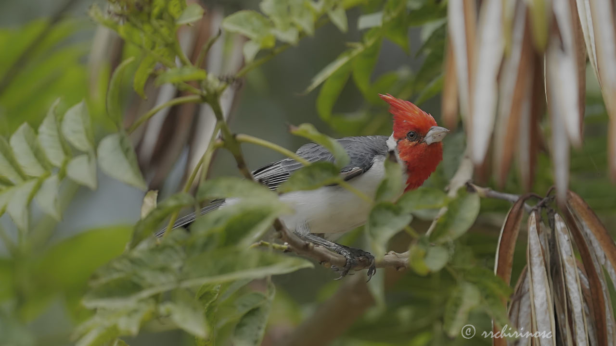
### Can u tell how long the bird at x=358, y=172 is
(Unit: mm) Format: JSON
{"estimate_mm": 175}

